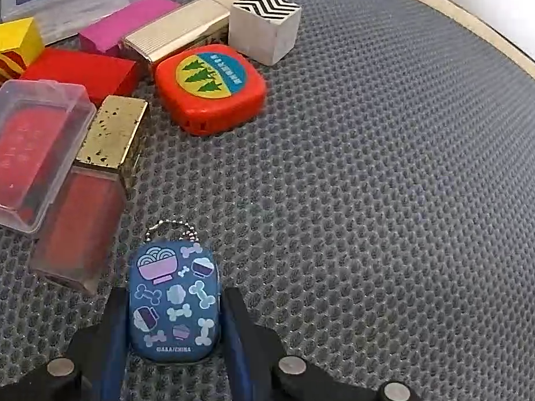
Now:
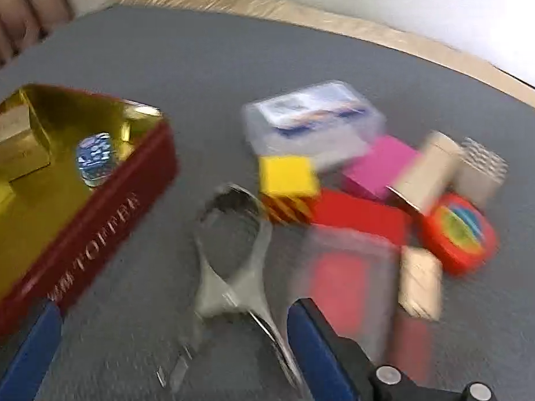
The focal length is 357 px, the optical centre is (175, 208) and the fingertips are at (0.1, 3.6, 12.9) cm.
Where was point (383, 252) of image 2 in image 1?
[79, 102]
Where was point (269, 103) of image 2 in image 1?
out of view
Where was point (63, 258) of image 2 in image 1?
out of view
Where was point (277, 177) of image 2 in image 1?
out of view
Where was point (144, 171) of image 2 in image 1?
out of view
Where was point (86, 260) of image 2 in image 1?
out of view
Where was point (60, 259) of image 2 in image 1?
out of view
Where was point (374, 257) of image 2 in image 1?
[67, 107]
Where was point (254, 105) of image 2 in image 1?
out of view
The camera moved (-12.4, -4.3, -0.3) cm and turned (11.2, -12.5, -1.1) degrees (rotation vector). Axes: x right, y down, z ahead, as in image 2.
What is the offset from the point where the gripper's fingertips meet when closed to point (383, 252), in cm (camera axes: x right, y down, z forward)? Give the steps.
Same point in image 1: (79, 102)
Lens distortion: too large to triangulate
Estimated depth ≈ 16.7 cm
Right of the camera ≈ 11.2 cm
Down from the camera ≈ 2.4 cm
Offset = (right, down, depth) − fingertips = (11.2, 2.4, 16.7) − (0.1, 3.6, 12.9) = (11.1, -1.2, 3.8) cm
Is that point where the fingertips would close? no
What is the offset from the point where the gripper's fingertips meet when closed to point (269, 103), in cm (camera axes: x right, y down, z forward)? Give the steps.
Same point in image 1: out of view, so can't triangulate
Estimated depth ≈ 24.6 cm
Right of the camera ≈ 6.9 cm
Down from the camera ≈ -7.7 cm
Offset = (right, down, depth) − fingertips = (6.9, -7.7, 24.6) − (0.1, 3.6, 12.9) = (6.8, -11.3, 11.7) cm
Is that point where the fingertips would close? no
